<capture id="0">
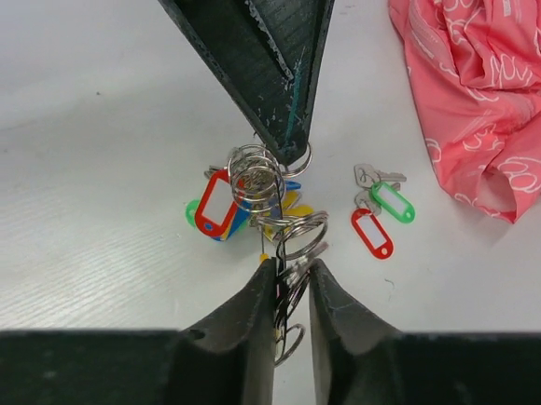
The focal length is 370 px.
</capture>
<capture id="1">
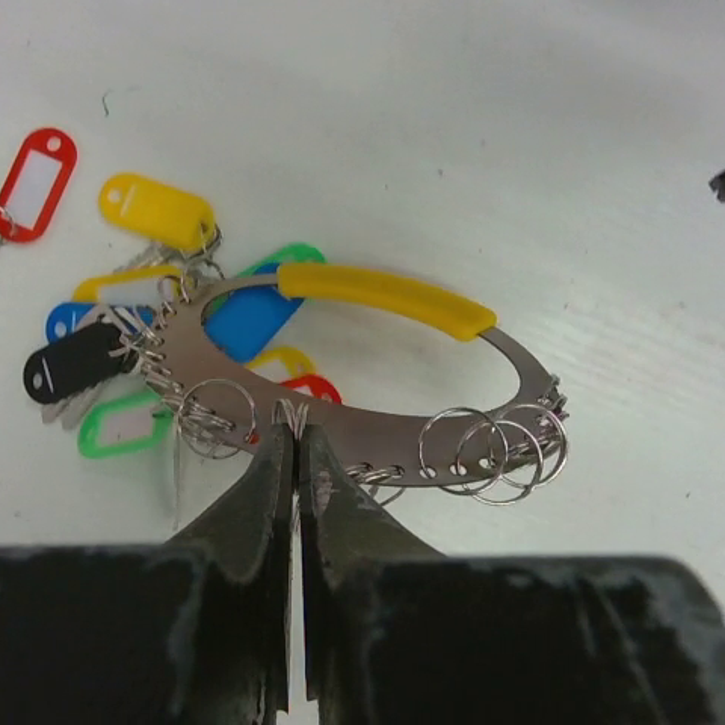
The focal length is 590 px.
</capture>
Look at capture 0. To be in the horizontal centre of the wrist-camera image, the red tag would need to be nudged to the left.
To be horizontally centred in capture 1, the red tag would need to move right.
